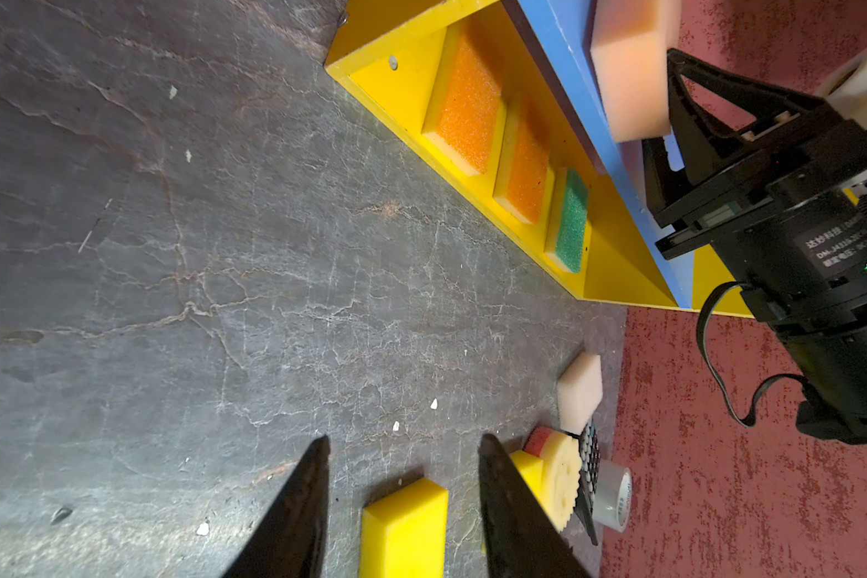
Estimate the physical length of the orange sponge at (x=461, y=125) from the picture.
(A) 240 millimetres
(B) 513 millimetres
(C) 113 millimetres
C
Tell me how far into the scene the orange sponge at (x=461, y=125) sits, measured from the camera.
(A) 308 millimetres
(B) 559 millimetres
A
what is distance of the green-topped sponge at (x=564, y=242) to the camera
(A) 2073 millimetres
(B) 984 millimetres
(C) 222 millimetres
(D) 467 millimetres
D
